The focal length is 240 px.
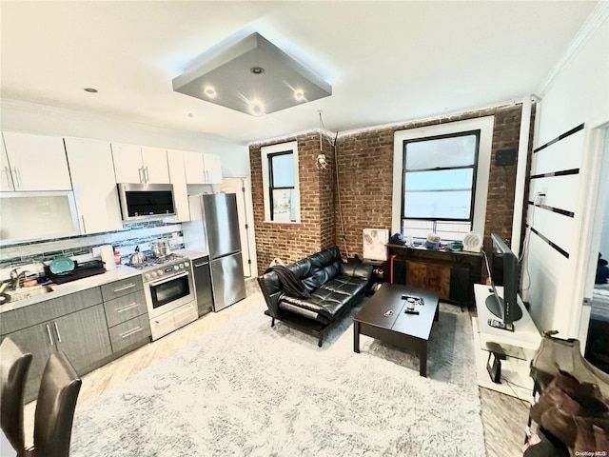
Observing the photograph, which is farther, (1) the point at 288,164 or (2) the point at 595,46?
(1) the point at 288,164

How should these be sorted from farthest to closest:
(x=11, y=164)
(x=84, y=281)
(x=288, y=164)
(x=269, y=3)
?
(x=288, y=164)
(x=84, y=281)
(x=11, y=164)
(x=269, y=3)

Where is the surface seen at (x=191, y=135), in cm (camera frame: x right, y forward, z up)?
(-184, 390, 151)

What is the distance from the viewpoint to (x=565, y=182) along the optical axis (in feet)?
6.55

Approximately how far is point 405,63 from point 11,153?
357 centimetres

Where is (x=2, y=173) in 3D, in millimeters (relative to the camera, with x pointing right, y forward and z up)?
(-2689, 2133, 487)

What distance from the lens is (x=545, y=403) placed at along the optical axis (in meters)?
1.16

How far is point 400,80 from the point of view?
2.31 metres

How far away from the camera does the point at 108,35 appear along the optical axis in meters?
1.52

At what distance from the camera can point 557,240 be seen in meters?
2.11

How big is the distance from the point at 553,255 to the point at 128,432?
3.87 meters

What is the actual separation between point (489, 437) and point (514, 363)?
0.98 meters

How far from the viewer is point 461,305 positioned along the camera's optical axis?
3445 millimetres

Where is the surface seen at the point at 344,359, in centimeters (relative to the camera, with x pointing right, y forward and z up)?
(43, 253, -138)

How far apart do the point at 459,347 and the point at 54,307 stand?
13.5 ft

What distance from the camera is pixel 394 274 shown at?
154 inches

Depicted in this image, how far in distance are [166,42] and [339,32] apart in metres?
1.16

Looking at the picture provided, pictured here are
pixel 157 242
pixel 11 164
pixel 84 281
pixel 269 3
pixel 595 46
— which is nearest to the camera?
pixel 269 3

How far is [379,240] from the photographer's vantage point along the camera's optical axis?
420cm

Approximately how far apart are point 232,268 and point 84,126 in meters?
2.57

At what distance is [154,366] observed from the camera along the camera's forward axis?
257 centimetres

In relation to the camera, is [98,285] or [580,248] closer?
[580,248]

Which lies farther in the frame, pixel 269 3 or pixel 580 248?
pixel 580 248
